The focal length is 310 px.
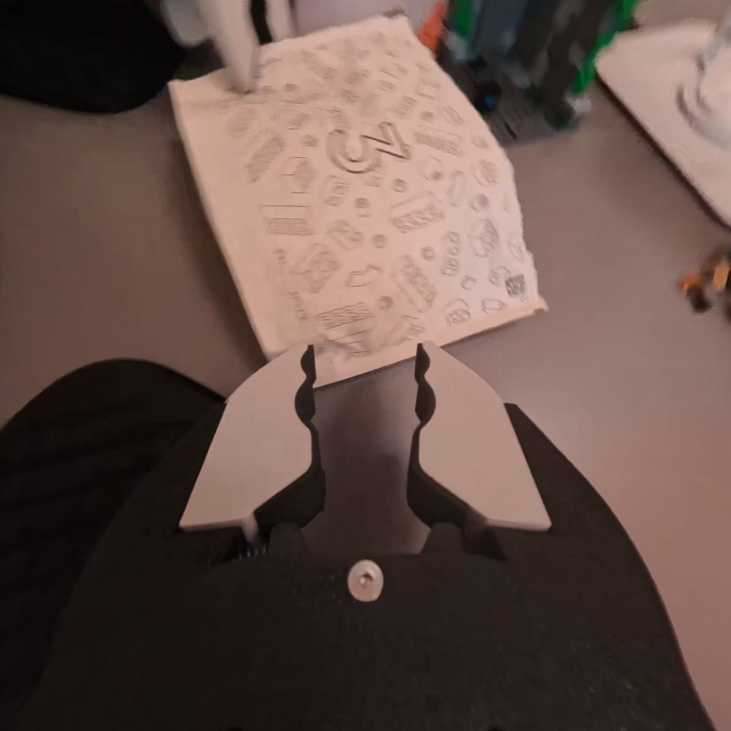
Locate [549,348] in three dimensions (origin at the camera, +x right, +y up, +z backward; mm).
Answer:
(116, 11, -192)

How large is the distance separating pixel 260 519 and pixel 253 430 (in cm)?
2.6

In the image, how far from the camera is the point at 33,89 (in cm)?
22.5

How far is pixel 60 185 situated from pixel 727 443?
457 millimetres

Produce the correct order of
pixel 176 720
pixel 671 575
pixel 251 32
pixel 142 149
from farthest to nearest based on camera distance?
pixel 142 149
pixel 251 32
pixel 671 575
pixel 176 720

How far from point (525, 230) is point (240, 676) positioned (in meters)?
0.262

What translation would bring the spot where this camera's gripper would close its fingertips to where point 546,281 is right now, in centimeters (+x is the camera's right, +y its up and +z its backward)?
(12.3, 4.9, -6.4)

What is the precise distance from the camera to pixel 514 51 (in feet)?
0.877

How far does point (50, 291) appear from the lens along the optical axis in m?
0.187

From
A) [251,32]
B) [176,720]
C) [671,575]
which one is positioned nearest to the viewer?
[176,720]

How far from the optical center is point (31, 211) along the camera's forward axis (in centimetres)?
20.4

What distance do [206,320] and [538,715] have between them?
202mm

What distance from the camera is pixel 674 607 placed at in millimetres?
152

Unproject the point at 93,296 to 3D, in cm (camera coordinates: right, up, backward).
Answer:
(-16.6, 4.2, -18.7)

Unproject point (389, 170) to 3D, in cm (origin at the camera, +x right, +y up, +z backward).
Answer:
(1.3, 10.7, -16.8)

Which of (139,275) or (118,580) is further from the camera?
(139,275)

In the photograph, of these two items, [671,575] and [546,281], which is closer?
[671,575]

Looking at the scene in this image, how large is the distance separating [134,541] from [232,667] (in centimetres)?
3.2

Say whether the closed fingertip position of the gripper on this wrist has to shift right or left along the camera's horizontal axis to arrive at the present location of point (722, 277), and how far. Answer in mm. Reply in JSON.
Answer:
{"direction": "right", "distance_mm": 239}

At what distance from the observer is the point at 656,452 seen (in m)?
0.175

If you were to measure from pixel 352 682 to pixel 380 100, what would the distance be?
0.800ft

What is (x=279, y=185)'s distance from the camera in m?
0.162

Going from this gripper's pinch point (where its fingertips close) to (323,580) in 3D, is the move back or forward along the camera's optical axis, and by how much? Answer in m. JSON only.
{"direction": "back", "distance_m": 0.095}

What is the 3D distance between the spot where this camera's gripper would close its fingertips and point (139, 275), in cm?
15.9

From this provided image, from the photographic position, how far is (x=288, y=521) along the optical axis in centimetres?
7.0

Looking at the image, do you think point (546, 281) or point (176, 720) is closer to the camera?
point (176, 720)

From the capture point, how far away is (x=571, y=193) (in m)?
0.233
